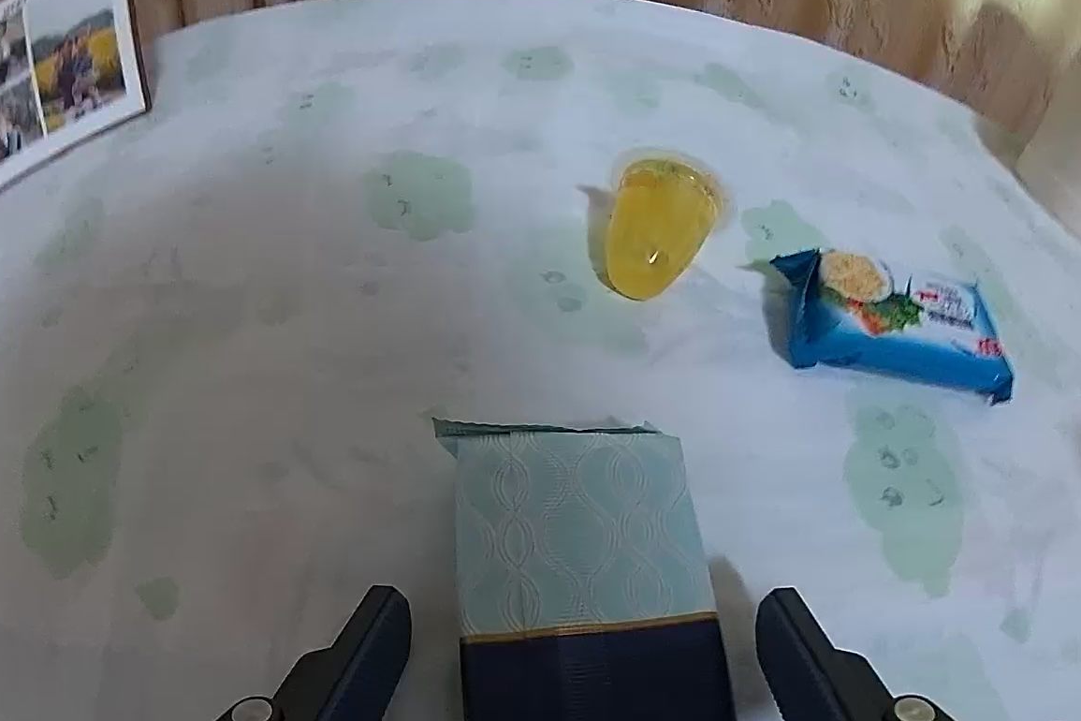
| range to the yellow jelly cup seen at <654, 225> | 17.4 centimeters |
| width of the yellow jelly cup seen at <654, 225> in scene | 3.3 centimeters |
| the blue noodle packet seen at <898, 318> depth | 17.1 centimeters |
